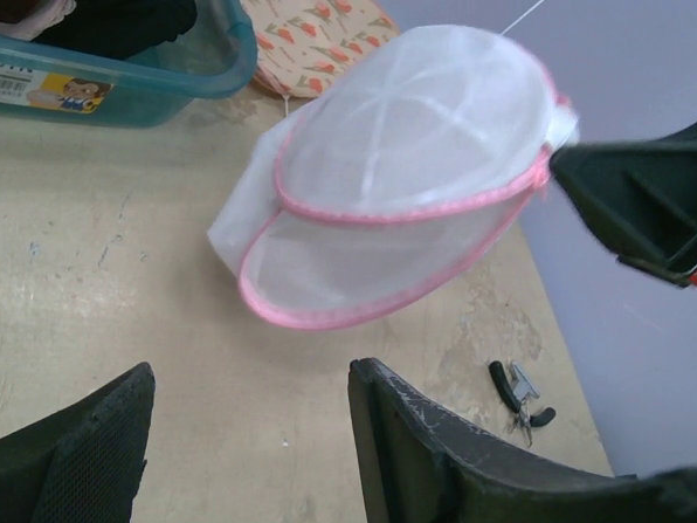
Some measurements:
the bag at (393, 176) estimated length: 201 mm.
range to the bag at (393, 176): 252 mm.
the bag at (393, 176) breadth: 127 mm.
